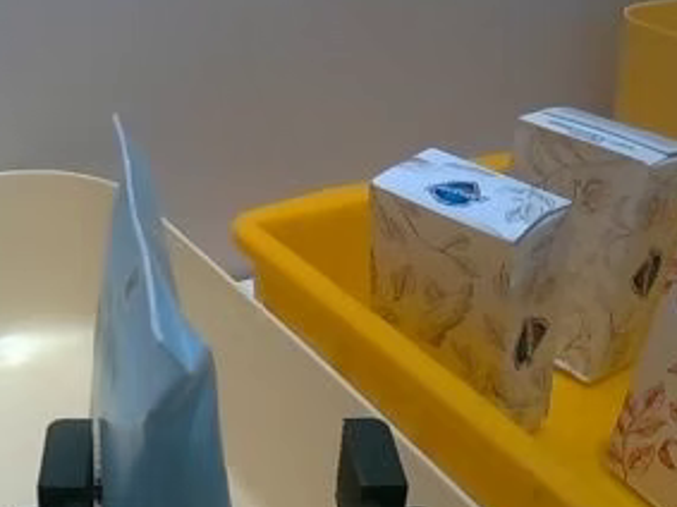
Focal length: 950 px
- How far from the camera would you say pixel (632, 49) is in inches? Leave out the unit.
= 20.0
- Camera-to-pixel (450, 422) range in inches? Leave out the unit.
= 11.1
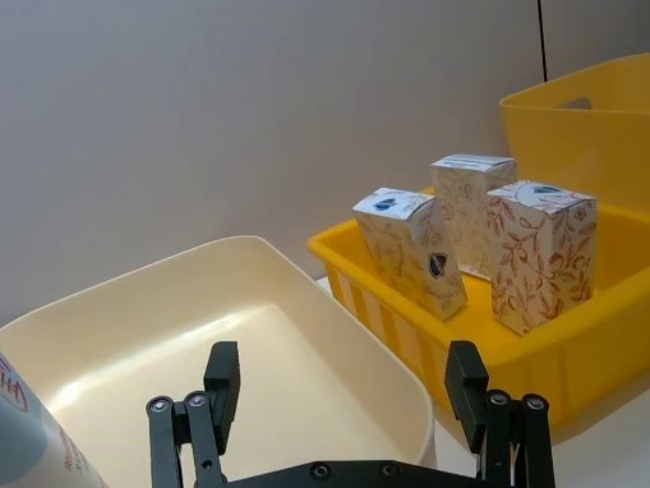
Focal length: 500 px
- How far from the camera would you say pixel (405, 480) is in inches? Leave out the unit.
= 4.7
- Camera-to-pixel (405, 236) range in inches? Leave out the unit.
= 14.0
